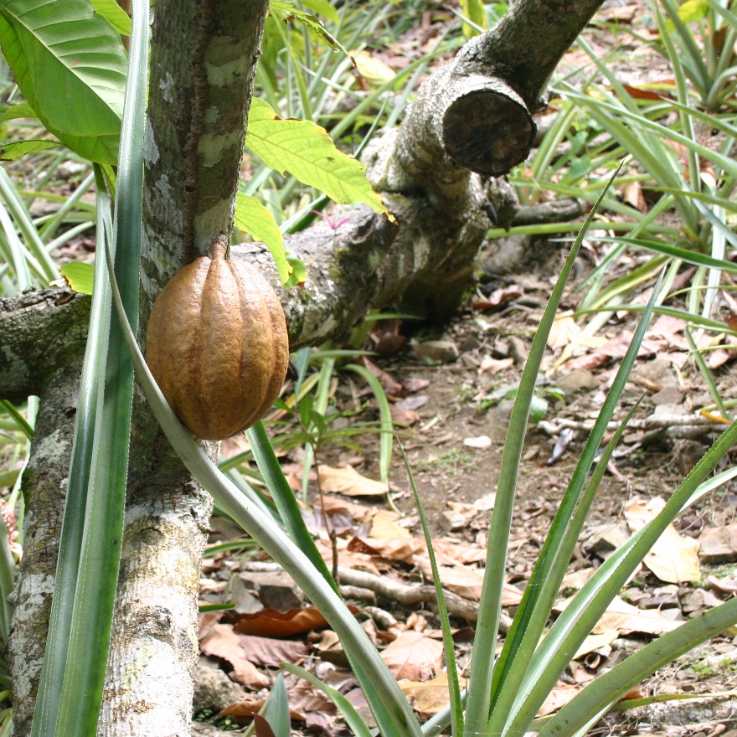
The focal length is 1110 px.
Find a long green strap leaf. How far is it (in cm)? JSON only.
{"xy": [285, 497], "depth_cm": 96.5}
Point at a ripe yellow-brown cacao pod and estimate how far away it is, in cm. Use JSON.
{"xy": [218, 346], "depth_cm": 73.5}
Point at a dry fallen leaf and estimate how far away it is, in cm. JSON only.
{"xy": [279, 622], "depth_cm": 143.2}
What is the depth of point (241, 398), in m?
0.744
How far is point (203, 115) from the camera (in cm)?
79.8
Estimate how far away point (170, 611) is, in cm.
98.6
